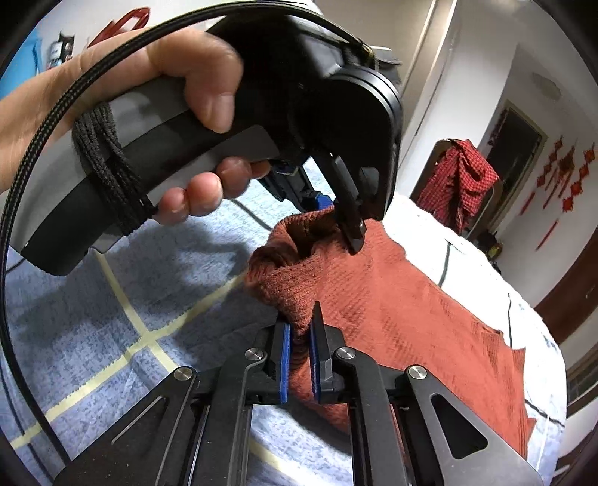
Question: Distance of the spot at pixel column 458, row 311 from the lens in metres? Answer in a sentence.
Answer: The spot at pixel column 458, row 311 sits about 0.20 m away.

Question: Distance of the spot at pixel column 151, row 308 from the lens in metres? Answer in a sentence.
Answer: The spot at pixel column 151, row 308 sits about 0.13 m away.

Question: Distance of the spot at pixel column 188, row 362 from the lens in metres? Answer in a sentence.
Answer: The spot at pixel column 188, row 362 sits about 0.11 m away.

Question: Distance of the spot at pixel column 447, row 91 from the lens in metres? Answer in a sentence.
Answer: The spot at pixel column 447, row 91 sits about 1.07 m away.

